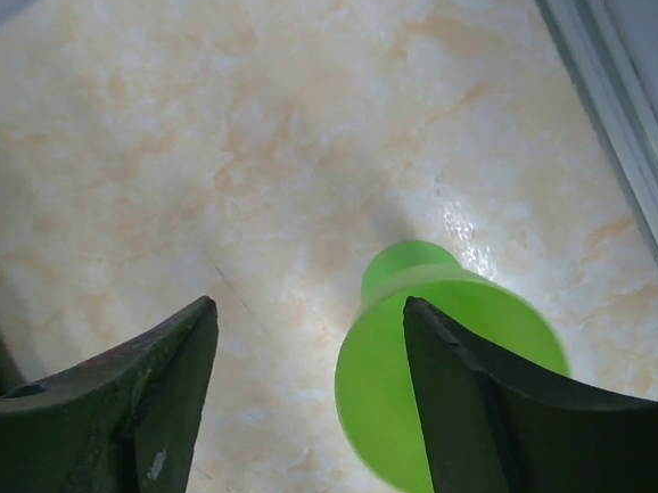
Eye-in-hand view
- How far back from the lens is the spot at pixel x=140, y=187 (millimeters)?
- 329 mm
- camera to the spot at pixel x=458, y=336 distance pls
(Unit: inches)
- 4.2 in
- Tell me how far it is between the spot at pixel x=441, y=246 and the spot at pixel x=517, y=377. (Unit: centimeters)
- 23.8 cm
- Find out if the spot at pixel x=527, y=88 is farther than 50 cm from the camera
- no
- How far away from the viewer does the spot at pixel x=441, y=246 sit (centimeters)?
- 31.5 cm
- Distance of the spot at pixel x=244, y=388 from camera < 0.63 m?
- yes
